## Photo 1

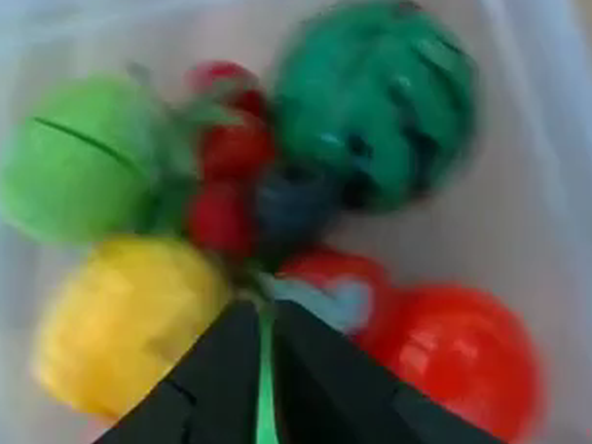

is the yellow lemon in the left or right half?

left

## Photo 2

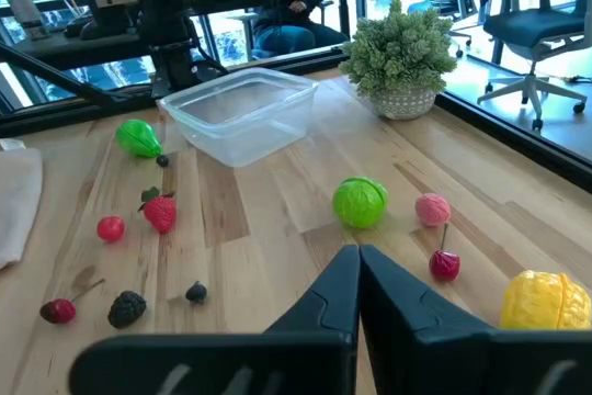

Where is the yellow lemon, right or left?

right

